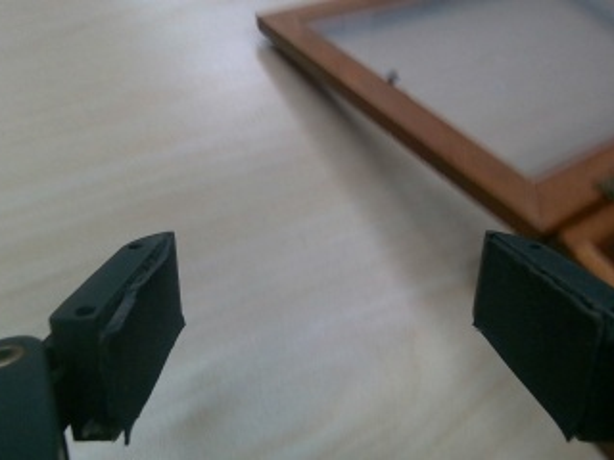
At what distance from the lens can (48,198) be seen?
0.567 feet

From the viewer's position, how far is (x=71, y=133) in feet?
0.636

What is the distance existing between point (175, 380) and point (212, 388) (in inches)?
0.51

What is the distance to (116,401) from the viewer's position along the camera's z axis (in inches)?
2.47

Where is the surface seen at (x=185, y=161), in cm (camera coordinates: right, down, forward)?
(-5.7, -3.2, 19.3)

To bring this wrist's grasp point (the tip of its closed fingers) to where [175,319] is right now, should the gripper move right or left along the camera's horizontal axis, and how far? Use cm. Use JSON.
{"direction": "left", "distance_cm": 3.3}

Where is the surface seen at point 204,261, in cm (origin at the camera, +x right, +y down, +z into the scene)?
(-4.2, 1.3, 16.7)

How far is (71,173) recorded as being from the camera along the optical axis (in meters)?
0.181

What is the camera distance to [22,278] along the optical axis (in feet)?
0.501

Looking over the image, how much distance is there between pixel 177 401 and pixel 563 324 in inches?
4.59

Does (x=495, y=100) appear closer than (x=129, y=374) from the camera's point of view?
No

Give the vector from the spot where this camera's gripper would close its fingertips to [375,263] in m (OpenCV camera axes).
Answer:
(0.025, 0.007, 0.063)

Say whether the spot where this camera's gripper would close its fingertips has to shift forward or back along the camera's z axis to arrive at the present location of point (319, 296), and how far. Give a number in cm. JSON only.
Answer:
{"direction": "forward", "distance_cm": 5.2}

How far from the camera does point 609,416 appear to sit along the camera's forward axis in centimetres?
7.0

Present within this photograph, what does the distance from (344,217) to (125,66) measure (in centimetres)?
14.9

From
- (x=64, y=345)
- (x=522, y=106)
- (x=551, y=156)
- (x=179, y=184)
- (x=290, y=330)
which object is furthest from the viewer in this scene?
(x=522, y=106)

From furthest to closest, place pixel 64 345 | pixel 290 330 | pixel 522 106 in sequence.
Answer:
pixel 522 106 > pixel 290 330 > pixel 64 345

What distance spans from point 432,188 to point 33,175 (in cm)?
18.4

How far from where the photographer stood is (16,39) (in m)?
0.225

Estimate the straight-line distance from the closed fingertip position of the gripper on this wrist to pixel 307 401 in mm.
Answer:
60

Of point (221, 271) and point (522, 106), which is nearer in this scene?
point (221, 271)

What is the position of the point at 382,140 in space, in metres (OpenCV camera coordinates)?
(0.039, -0.046, 0.217)

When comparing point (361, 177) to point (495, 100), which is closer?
point (361, 177)

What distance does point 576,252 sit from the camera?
134mm

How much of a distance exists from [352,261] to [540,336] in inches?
3.92

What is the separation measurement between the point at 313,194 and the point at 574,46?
0.757 ft

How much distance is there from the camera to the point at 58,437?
4.6 cm
